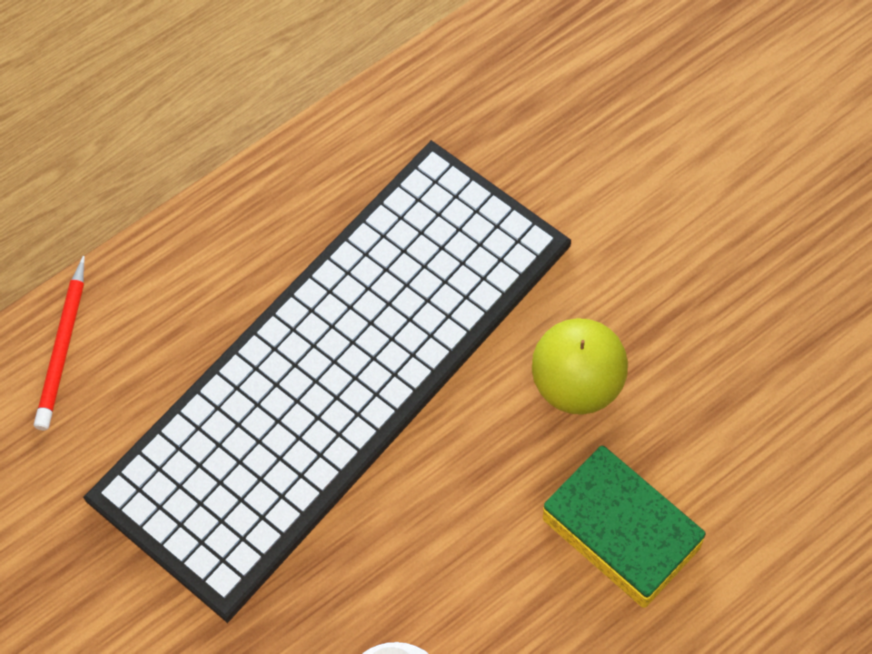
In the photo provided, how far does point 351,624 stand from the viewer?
1133 mm

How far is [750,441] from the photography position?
3.874ft

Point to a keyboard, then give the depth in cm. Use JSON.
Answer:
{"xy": [326, 379], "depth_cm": 118.9}

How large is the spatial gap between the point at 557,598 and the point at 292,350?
9.72 inches

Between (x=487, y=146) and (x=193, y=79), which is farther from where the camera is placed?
(x=193, y=79)

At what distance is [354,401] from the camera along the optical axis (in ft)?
3.878

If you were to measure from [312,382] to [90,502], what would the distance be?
16.8 cm

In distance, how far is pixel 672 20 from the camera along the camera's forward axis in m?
1.329

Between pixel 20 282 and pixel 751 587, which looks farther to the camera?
pixel 20 282

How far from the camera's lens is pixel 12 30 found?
2322 millimetres

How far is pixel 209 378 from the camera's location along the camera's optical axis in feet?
3.920

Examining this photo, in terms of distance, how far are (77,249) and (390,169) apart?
0.989 meters

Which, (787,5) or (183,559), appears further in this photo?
(787,5)

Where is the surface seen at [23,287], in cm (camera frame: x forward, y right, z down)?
(215.7, -50.9, -4.9)

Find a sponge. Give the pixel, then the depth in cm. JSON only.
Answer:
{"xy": [623, 526], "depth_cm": 112.6}

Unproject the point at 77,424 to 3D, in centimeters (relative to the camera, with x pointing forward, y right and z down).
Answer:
(119.8, -24.5, 6.7)

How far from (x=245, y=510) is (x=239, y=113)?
1.184 metres

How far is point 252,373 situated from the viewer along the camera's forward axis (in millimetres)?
1196

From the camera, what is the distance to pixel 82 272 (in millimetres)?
1240
